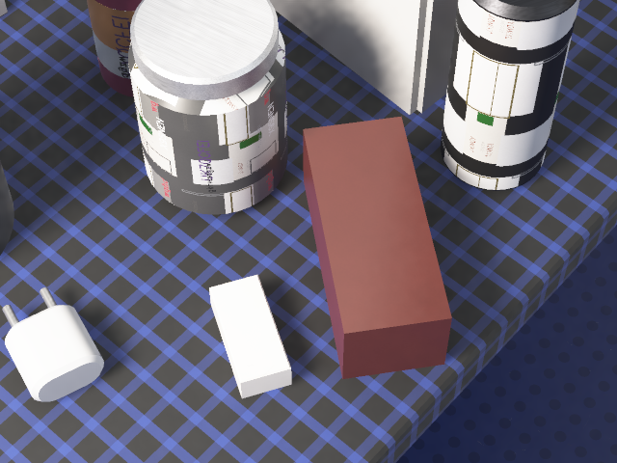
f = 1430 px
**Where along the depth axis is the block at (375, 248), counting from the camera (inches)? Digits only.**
25.6

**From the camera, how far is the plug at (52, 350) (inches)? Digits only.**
25.3

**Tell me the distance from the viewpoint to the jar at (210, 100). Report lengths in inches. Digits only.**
25.2

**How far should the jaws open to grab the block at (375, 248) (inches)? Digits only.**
2.2

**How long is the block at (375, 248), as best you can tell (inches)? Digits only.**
4.8

